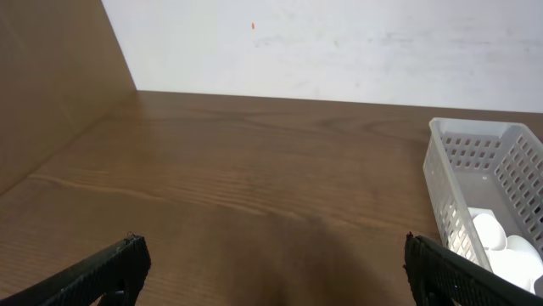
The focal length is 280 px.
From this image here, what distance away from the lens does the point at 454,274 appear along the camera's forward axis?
7.1 centimetres

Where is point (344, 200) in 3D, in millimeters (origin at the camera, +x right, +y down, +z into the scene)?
(107, 70, 412)

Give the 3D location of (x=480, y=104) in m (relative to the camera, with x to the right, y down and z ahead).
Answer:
(0.435, -0.103, 0.573)

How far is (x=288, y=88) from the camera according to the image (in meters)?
0.65

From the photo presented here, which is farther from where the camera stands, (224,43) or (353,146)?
(224,43)

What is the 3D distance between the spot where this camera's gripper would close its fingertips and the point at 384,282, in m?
0.28

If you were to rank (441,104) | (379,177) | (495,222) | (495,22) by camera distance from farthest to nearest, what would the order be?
(441,104), (495,22), (379,177), (495,222)

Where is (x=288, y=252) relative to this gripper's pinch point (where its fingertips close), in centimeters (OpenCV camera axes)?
(2.1, 9.3, 25.6)

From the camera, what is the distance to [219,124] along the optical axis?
59.2cm

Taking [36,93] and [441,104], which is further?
[441,104]

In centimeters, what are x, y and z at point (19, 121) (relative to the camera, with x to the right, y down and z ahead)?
(-44.4, -5.5, 47.7)

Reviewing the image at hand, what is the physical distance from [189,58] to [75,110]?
10.60 inches

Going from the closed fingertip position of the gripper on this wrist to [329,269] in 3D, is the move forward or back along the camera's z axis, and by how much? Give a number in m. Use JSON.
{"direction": "forward", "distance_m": 0.235}

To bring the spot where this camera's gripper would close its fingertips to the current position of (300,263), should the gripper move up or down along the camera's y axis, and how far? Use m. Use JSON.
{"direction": "down", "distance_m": 0.101}

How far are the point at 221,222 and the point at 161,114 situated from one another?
14.16 inches

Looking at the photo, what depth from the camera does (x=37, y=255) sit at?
367 millimetres

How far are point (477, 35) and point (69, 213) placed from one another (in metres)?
0.76

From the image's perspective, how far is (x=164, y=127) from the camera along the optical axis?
592 millimetres

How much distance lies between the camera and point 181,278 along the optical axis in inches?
13.07

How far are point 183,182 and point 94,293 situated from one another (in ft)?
1.33

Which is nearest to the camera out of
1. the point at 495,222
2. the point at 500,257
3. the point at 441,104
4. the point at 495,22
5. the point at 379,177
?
the point at 500,257

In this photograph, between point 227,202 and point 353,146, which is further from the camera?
point 353,146

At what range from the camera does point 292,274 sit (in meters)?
0.33

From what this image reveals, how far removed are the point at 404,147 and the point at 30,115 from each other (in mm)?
679

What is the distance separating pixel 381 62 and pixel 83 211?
602 millimetres

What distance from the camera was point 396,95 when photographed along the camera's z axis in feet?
1.97

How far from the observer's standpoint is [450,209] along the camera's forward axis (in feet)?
1.05
